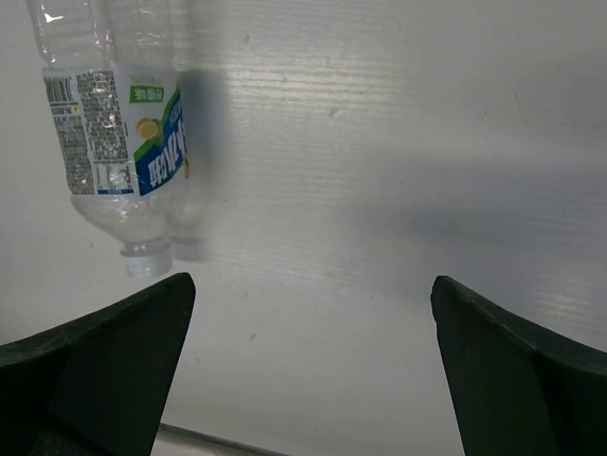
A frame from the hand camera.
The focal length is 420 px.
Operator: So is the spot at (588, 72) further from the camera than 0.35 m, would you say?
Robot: Nope
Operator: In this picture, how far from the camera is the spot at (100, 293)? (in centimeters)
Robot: 35.0 cm
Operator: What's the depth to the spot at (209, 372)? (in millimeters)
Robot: 342 mm
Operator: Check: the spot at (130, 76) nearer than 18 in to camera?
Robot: Yep
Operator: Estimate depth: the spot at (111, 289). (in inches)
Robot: 13.6 in
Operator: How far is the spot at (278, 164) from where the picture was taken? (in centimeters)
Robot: 27.3 cm
